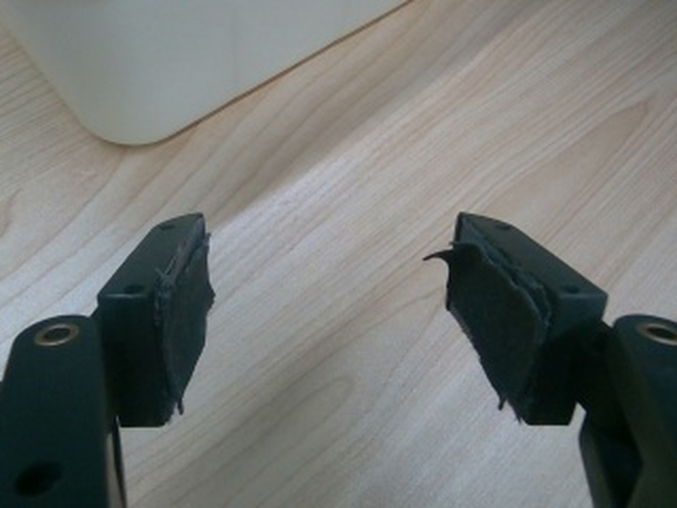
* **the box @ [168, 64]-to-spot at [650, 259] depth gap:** 4.4 cm
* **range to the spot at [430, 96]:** 20.9 cm
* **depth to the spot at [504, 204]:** 19.1 cm
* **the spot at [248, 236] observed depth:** 16.9 cm
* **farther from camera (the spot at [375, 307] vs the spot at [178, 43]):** The spot at [375, 307]
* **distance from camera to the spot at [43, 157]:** 16.9 cm
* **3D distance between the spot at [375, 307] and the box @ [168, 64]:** 10.8 cm
